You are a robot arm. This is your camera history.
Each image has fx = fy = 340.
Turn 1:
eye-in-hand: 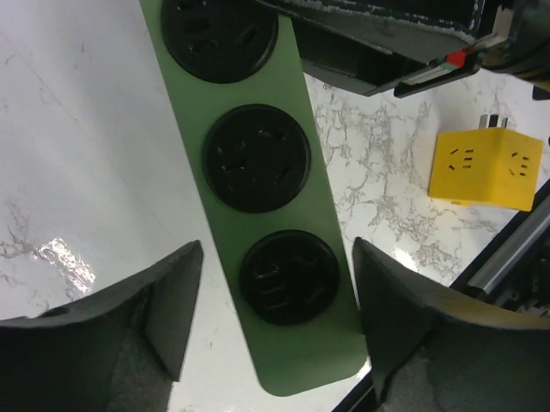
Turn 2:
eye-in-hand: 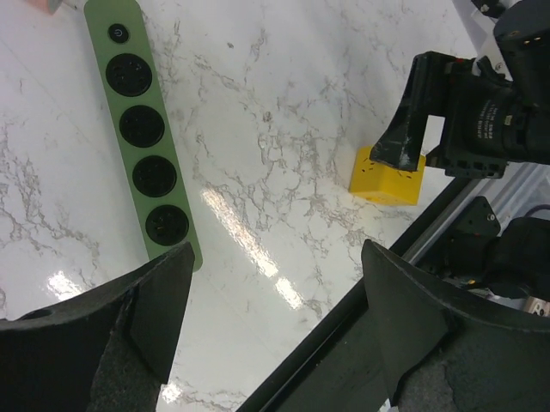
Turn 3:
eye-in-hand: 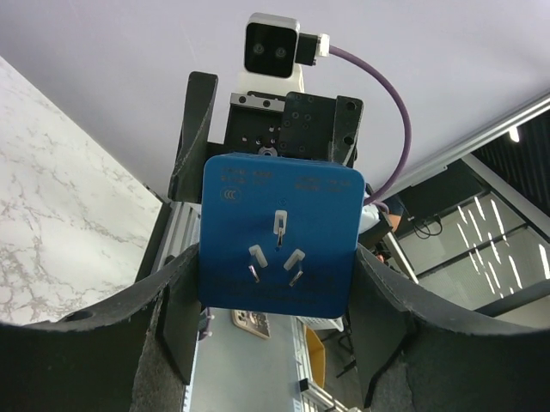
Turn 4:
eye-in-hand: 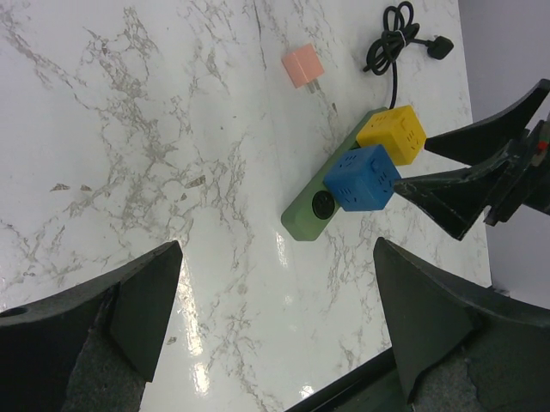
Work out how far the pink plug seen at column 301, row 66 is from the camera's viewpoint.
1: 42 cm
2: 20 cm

1: 42 cm

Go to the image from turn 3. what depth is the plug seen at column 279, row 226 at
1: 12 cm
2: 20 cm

1: 12 cm

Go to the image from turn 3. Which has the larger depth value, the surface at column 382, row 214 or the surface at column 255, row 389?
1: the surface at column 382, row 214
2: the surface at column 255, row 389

2: the surface at column 255, row 389

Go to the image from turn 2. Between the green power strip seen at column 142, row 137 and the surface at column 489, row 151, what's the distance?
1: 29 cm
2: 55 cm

1: 29 cm

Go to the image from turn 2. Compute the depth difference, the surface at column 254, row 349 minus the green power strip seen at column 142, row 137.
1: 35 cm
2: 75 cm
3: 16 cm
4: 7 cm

4: 7 cm

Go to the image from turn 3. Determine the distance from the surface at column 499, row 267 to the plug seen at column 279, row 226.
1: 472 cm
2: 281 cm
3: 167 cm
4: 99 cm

1: 472 cm

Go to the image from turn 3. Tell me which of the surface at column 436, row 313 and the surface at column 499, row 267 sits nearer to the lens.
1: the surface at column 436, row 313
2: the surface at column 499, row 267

1: the surface at column 436, row 313

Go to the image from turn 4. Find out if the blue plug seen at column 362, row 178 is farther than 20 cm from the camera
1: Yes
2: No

1: Yes

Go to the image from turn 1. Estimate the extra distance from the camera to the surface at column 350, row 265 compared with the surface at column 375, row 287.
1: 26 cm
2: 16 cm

2: 16 cm

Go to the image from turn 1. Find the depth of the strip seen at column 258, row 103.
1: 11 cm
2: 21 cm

1: 11 cm

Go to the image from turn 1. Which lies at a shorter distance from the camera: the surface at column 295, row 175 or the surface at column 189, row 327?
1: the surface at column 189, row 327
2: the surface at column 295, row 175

2: the surface at column 295, row 175

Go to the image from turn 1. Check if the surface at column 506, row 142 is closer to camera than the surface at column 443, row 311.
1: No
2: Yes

1: No

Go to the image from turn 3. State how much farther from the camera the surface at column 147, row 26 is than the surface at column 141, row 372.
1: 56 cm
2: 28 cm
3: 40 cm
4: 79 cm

1: 56 cm

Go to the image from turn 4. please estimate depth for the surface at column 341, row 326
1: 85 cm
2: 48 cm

2: 48 cm

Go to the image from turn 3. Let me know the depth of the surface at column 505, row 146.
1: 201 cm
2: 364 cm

2: 364 cm

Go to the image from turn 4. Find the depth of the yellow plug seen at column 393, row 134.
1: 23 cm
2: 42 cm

2: 42 cm

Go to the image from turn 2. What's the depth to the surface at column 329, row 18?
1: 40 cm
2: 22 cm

1: 40 cm

